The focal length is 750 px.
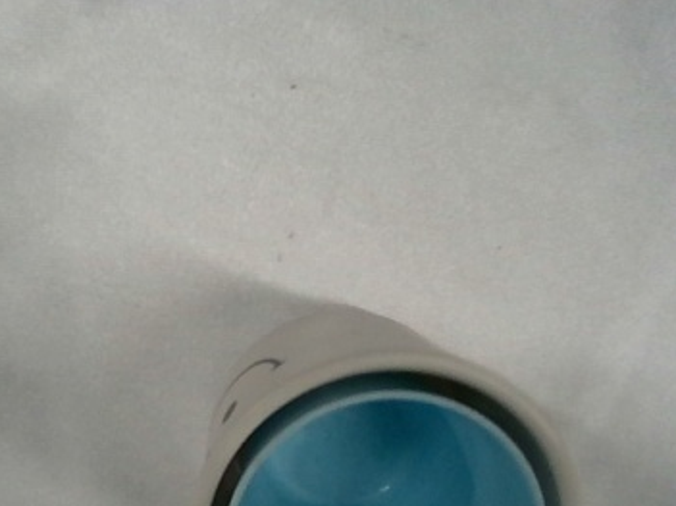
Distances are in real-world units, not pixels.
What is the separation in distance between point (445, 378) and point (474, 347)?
7.0 cm

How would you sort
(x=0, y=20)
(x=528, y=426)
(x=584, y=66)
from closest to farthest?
(x=528, y=426) → (x=0, y=20) → (x=584, y=66)

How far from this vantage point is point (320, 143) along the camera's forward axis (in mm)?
244

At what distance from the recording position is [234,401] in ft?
0.701

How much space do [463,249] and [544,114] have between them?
5.0 cm

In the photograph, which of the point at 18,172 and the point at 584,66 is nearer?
the point at 18,172

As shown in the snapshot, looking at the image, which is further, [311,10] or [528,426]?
[311,10]

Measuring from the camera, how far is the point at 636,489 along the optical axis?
268mm

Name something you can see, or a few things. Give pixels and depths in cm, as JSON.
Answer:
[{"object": "white mug", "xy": [309, 358], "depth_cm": 19.5}]

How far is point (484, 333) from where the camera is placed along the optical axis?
0.256 m

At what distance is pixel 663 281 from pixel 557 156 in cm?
5.8

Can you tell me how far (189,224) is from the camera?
0.784 ft

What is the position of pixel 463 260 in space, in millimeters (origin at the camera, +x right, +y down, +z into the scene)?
(41, 3, 253)

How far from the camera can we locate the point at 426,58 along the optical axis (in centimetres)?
24.7

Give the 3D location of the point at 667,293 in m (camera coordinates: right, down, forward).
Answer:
(0.112, 0.015, 0.264)

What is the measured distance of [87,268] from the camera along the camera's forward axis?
0.235 meters

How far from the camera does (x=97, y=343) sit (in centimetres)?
23.7

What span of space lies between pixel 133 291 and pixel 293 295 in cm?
5.2
